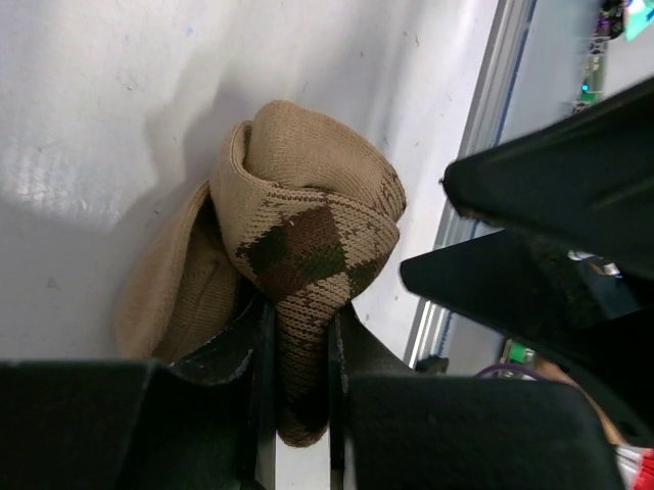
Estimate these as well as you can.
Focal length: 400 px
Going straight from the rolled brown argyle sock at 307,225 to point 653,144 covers 9.2 centimeters.
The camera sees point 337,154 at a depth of 11.2 centimeters.
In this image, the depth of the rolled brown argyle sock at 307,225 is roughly 11.0 centimeters.
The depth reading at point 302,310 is 11.1 centimeters.
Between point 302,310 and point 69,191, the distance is 6.6 centimeters.
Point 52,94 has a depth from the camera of 9.1 centimeters.
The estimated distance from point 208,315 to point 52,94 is 6.8 centimeters.
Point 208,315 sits 11.8 centimeters from the camera.
